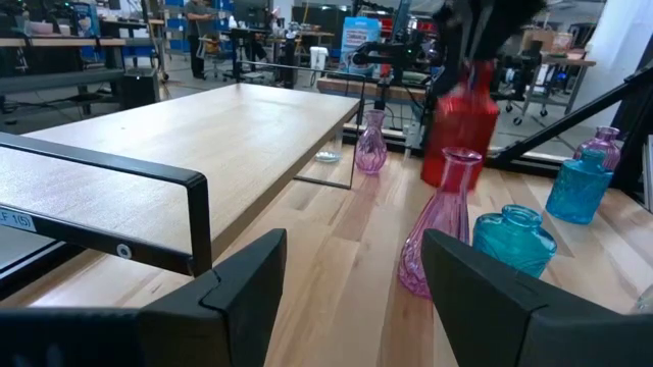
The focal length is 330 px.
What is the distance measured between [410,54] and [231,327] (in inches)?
75.00

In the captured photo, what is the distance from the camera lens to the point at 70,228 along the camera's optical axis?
14.9cm

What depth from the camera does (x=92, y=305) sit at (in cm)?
28.7

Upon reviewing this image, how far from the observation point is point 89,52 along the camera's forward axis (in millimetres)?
3292

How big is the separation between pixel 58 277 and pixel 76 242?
22.7 centimetres

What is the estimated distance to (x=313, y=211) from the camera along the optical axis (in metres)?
0.47

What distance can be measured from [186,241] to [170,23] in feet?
19.26

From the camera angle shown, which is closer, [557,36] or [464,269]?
[464,269]

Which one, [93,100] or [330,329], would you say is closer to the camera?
[330,329]

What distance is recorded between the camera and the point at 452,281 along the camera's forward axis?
86 millimetres

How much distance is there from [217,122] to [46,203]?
0.17 m

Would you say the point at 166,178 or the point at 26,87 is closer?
the point at 166,178

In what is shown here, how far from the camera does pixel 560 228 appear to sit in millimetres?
482

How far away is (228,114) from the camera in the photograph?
0.34 metres

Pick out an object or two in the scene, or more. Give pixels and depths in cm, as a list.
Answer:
- red vase (461,116): 31.5 cm

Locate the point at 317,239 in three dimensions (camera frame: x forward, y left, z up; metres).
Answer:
(0.408, 0.013, -0.065)

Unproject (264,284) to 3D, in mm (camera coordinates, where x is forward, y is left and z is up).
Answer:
(82, 16, -24)

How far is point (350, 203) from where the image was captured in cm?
50.0
